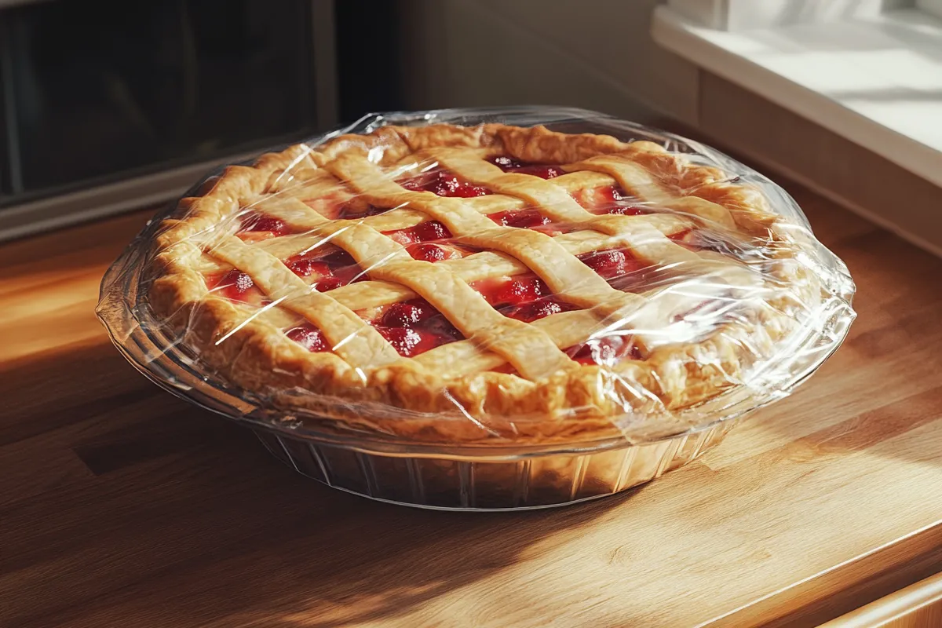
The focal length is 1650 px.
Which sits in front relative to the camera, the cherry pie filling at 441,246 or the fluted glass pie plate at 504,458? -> The fluted glass pie plate
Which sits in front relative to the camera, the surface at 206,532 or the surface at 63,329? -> The surface at 206,532
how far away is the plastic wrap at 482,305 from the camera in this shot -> 0.592 meters
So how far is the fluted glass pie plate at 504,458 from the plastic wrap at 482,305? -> 0.072 meters
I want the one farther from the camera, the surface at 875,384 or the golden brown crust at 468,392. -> The surface at 875,384
